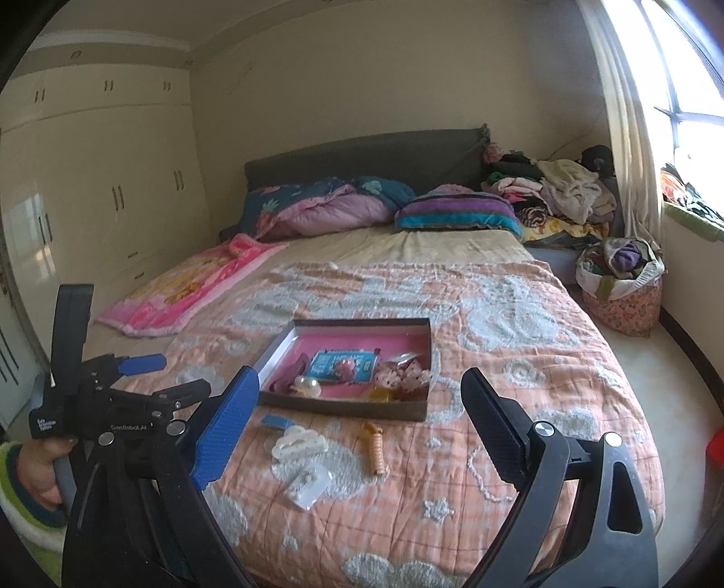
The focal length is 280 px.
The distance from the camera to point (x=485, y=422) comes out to 0.09 m.
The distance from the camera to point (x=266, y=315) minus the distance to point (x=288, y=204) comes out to -0.74 m.
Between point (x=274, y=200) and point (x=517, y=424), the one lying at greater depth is point (x=274, y=200).
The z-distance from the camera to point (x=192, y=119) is 2.27 m.
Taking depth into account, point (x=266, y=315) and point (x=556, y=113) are 2.62 m apart.
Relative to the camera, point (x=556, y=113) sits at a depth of 1.51 m.
